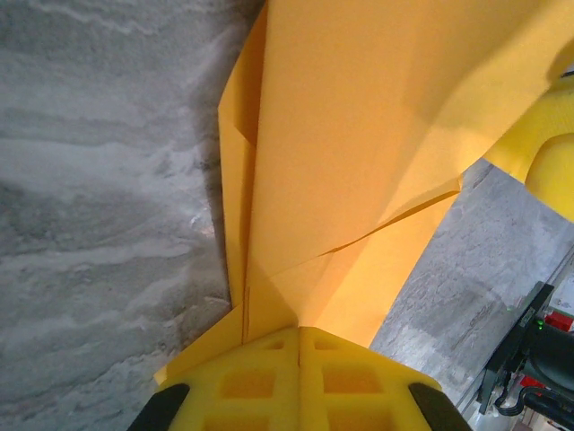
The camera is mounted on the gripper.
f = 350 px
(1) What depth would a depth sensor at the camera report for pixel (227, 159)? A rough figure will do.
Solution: 6 cm
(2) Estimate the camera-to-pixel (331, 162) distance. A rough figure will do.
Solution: 8 cm
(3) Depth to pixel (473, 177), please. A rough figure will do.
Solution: 15 cm
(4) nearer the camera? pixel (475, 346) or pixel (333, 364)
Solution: Pixel (333, 364)
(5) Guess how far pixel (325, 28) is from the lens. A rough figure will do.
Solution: 6 cm
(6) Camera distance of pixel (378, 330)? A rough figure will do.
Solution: 13 cm
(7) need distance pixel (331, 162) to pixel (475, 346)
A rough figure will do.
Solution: 25 cm
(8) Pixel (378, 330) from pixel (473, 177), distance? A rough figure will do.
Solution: 8 cm
